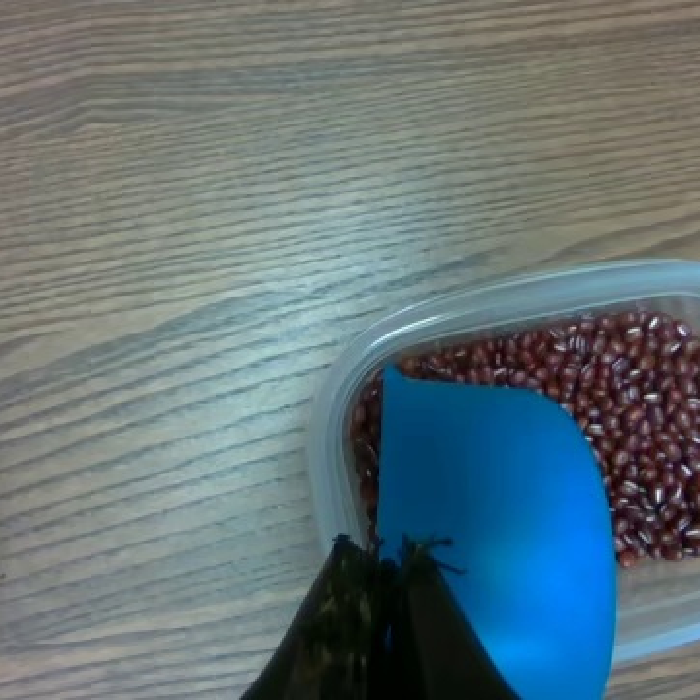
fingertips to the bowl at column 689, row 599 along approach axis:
8 centimeters
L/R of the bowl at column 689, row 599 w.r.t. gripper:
right
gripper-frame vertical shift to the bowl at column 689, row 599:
8 centimeters down
